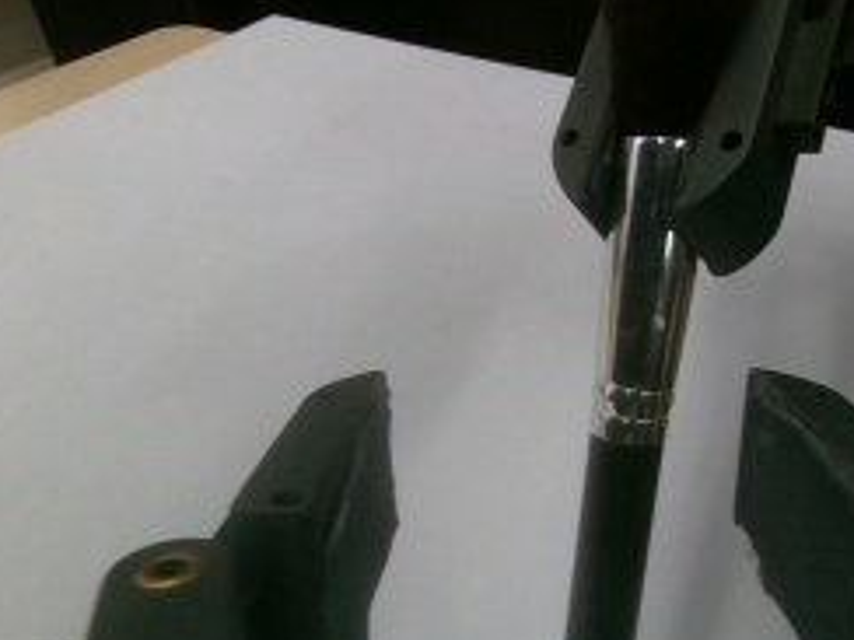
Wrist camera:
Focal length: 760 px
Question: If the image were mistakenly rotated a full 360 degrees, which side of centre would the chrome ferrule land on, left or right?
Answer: Right

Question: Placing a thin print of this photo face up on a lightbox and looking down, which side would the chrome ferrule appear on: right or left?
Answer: Right

